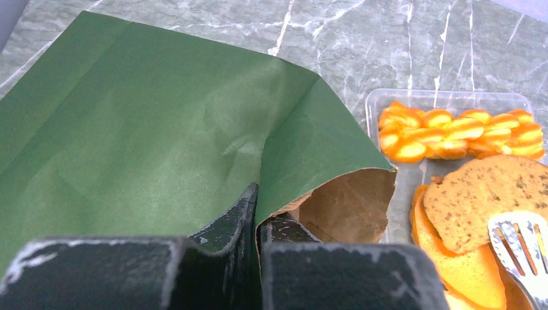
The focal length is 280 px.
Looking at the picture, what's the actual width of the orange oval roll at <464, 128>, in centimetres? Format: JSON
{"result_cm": 2.5}
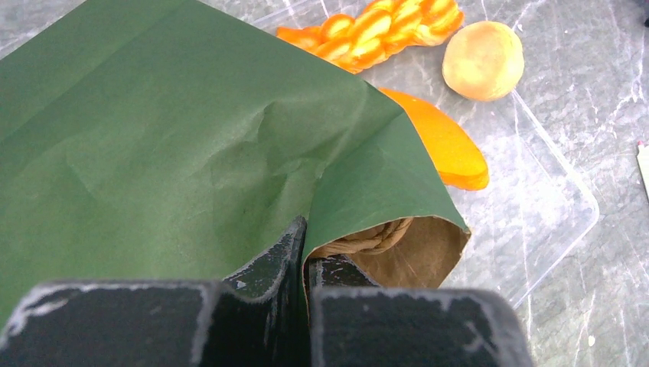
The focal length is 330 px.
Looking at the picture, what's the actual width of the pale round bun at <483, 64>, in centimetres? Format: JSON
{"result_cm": 7.9}
